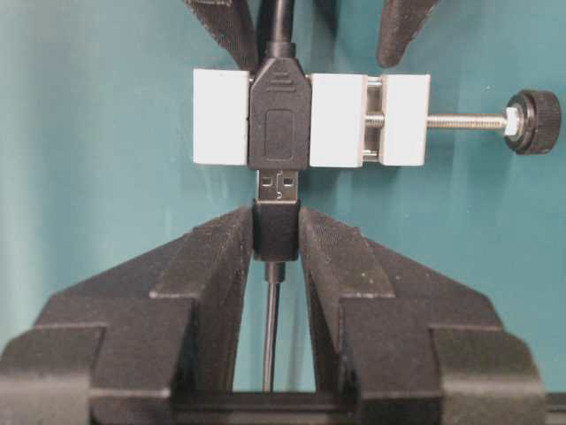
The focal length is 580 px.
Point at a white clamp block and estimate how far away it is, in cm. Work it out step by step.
Position in the image: (221, 92)
Edge pixels: (219, 164), (221, 69)
Apparent size = √((221 - 219)² + (164 - 69)²) = 95 px
Actual size ≈ 2.8 cm
Depth = focal length × actual size / apparent size = 580 × 2.8 / 95 = 17.1 cm
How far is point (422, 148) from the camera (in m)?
0.162
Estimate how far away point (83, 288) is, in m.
0.085
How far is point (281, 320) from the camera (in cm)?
19.3
